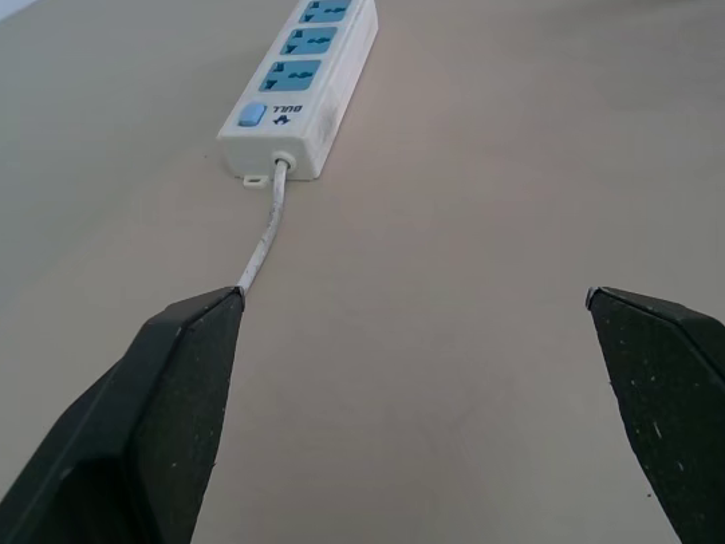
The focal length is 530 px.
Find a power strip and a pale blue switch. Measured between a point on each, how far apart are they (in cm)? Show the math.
Power strip: at (287, 114), depth ≈ 29.4 cm
Pale blue switch: at (251, 114), depth ≈ 29.6 cm
Difference in the image plane ≈ 2.1 cm
Depth difference = 29.6 − 29.4 = 0.2 cm
Straight-line distance = √(difference in the image plane² + depth difference²) = √(2.1² + 0.2²) = 2.1 cm
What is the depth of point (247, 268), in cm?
26.7
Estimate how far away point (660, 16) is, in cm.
35.9
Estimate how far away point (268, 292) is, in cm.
25.9
